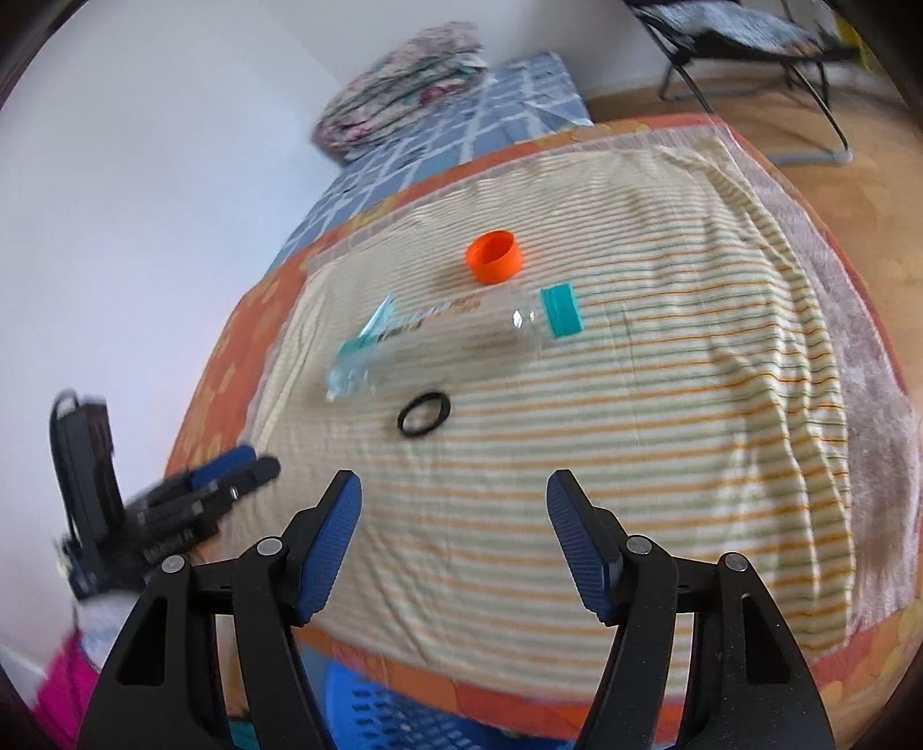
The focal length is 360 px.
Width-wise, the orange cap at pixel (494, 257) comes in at 0.046 meters.
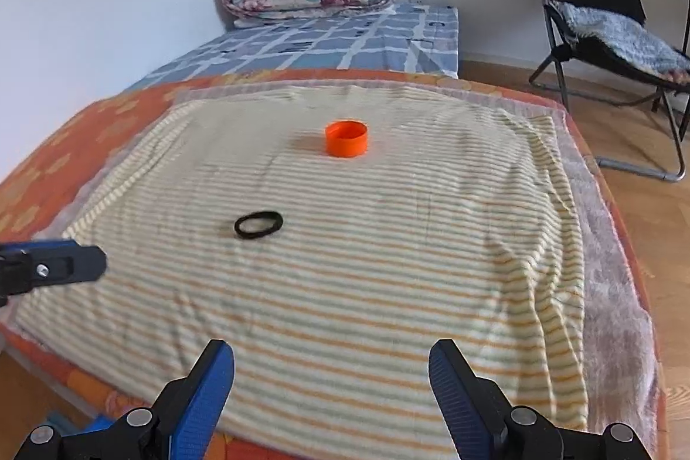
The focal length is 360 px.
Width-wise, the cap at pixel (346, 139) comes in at 0.046 meters.
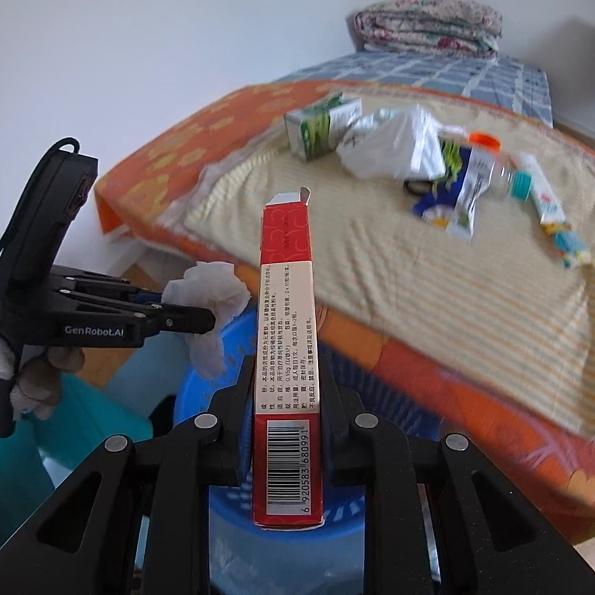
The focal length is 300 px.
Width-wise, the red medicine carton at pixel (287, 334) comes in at 0.023 meters.
